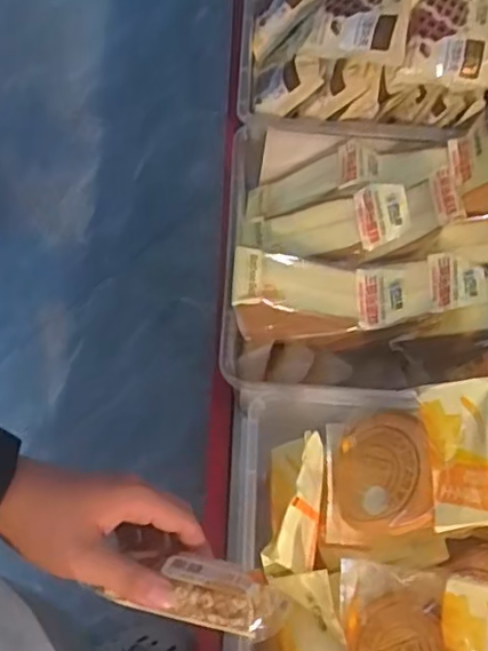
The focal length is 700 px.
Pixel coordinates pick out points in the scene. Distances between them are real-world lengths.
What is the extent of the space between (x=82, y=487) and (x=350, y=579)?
0.241 m

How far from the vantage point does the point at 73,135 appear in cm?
171.4

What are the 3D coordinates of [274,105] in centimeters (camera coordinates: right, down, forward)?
(3.2, -22.7, 74.9)

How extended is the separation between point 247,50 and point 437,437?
0.470 metres

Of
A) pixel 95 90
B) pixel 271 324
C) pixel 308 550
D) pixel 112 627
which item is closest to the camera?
pixel 308 550

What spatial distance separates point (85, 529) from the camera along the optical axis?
1.345 feet

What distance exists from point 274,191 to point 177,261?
80.1 centimetres

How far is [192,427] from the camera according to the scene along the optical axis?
1.484m

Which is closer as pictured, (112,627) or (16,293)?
(112,627)

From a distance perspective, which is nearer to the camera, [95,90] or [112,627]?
[112,627]

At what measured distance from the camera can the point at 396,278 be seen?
0.641 metres

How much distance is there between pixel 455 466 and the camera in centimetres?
51.7

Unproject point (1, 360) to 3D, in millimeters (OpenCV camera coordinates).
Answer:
(-516, 75, 1469)

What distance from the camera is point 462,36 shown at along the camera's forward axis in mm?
730

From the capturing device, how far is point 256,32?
31.55 inches

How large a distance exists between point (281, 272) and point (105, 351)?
0.959 meters

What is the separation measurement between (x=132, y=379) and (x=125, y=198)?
17.45 inches

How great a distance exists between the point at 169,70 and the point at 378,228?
129.1 cm

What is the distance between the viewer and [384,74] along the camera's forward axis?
28.40 inches

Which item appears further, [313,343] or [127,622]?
[127,622]

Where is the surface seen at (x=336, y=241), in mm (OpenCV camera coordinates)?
(89, -80, 686)

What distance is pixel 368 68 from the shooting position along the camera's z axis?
0.721m

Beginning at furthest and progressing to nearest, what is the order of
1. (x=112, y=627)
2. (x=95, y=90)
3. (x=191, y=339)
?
1. (x=95, y=90)
2. (x=191, y=339)
3. (x=112, y=627)
